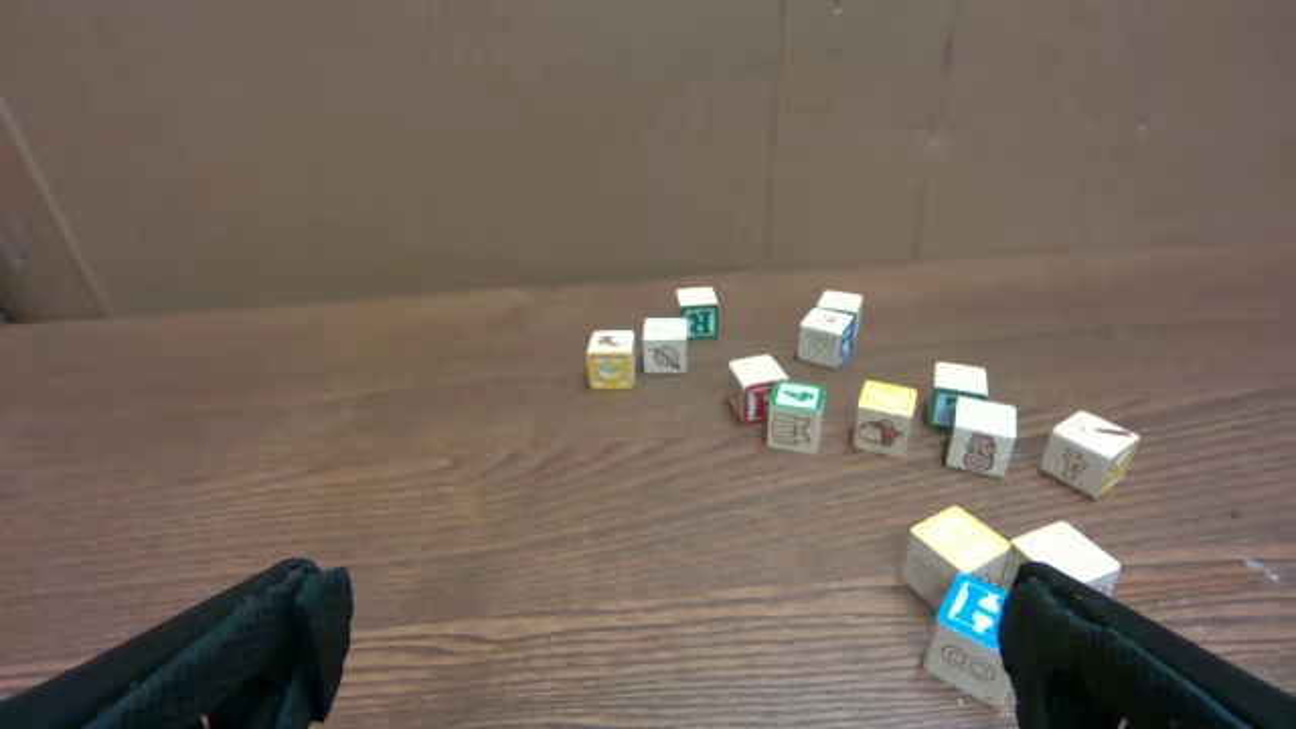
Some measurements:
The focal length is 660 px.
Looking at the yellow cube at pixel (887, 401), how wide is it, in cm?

The yellow cube at pixel (887, 401): about 3.0 centimeters.

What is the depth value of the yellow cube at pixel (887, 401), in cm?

Approximately 37.6 centimeters.

